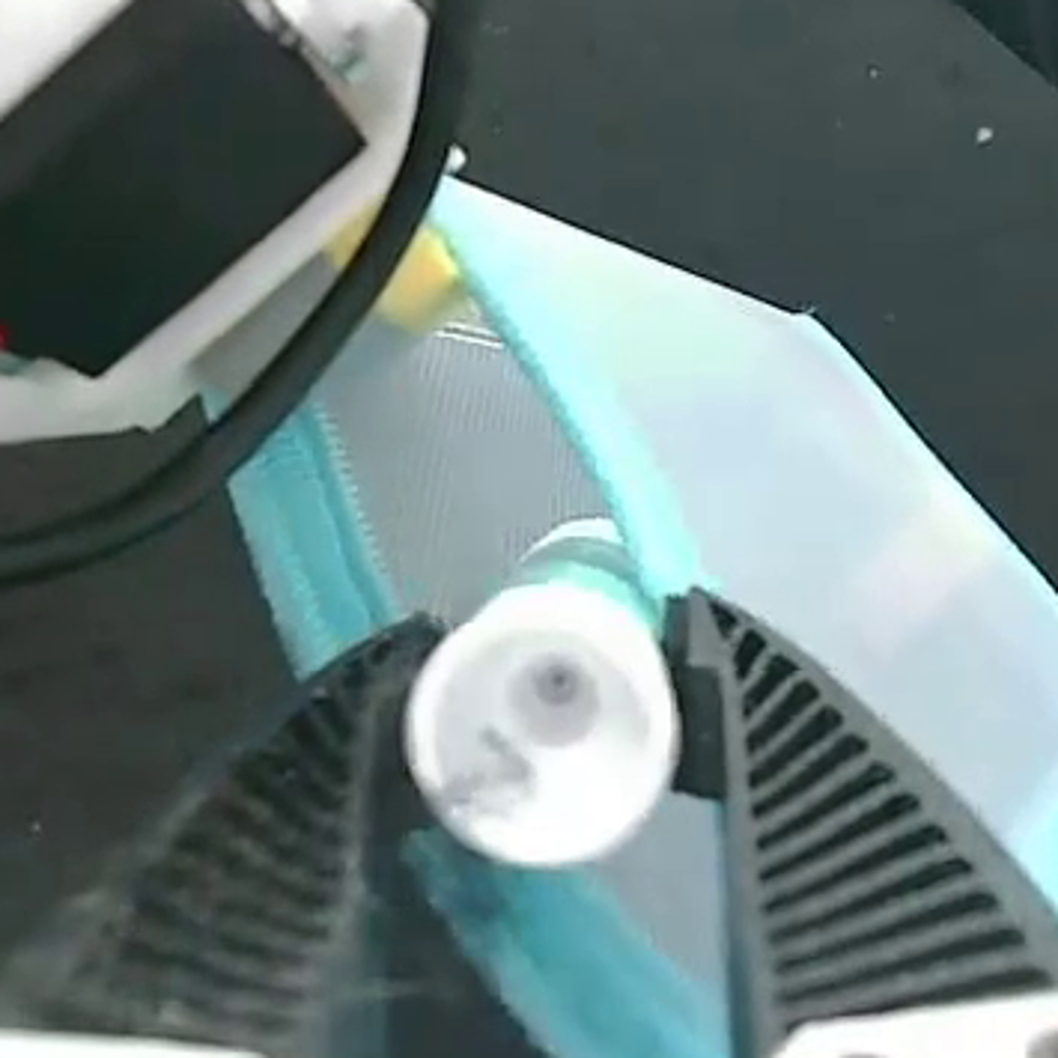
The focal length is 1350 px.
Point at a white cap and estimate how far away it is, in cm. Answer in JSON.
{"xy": [543, 734], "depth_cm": 11.5}
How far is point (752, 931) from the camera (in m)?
0.09
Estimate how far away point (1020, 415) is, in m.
0.34
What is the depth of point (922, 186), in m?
0.38
